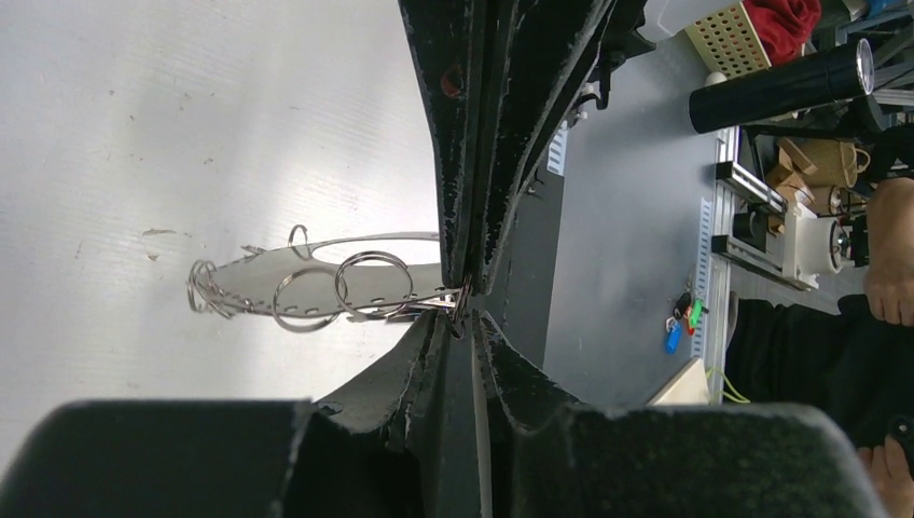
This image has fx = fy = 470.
> Tell me how wide the black cylinder @ <824, 78> is.
A. 64 millimetres B. 40 millimetres C. 24 millimetres
A
> Range to the red cloth @ <785, 26>?
A. 731 millimetres B. 480 millimetres
A
